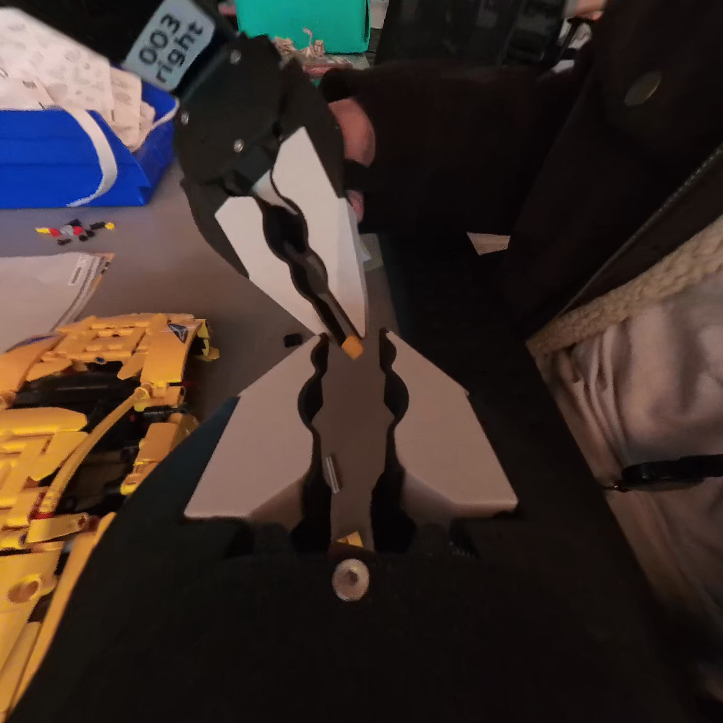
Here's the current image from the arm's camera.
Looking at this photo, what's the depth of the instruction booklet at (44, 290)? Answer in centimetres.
29.7cm.

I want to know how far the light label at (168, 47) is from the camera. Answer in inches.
5.5in.

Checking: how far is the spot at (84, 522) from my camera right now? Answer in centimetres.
14.2cm.

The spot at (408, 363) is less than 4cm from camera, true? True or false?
False.

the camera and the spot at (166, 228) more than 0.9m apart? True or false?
False.

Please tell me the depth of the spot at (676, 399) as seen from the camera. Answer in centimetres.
17.7cm.

